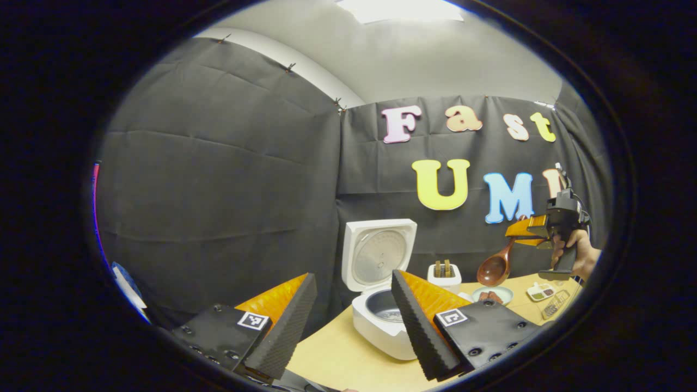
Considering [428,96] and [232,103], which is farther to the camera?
[428,96]

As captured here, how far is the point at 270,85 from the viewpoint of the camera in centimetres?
70.1

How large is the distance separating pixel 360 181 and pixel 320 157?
1.043ft

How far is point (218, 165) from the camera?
1.713 feet

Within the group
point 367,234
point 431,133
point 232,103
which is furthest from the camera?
point 431,133

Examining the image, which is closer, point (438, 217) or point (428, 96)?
point (438, 217)

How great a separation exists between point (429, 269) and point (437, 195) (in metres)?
0.48

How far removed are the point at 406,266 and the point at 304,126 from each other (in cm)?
100.6

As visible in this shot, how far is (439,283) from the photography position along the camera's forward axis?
0.48m

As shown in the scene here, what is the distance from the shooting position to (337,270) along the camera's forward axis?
1.10m

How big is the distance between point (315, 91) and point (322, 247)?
125.0 cm

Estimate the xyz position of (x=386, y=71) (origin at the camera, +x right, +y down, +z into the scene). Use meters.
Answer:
(0.585, -2.260, 1.976)

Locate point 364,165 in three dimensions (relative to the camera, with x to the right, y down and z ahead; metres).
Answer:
(0.101, -0.251, 1.135)

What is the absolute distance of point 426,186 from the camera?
940 millimetres

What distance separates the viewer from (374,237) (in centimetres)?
48.2

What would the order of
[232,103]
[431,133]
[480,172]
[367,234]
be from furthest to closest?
[431,133], [480,172], [232,103], [367,234]

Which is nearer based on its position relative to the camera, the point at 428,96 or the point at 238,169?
the point at 238,169

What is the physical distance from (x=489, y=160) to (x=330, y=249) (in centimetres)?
122.4

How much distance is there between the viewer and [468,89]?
1.85 m

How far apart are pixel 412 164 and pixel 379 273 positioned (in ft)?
2.51

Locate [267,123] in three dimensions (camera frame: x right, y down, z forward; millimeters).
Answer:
(-411, -426, 725)

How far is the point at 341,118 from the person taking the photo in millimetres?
1302

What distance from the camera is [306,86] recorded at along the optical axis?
953 millimetres
